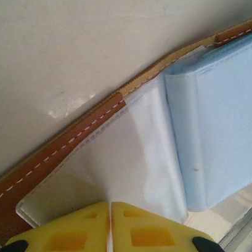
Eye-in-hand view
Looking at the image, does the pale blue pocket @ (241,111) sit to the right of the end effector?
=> Yep
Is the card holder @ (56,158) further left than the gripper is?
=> Yep
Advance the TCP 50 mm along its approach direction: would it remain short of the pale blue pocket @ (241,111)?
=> Nope
